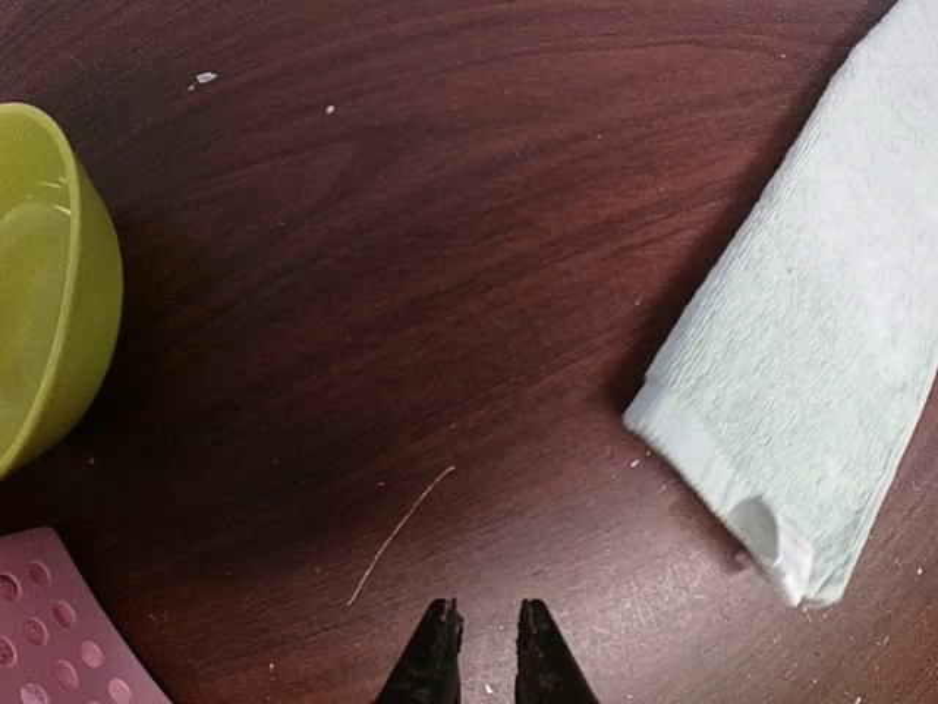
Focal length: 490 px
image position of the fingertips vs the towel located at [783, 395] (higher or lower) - Lower
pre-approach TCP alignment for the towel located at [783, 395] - Right 10 centimeters, up 2 centimeters
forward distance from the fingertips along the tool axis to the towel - 7 centimeters
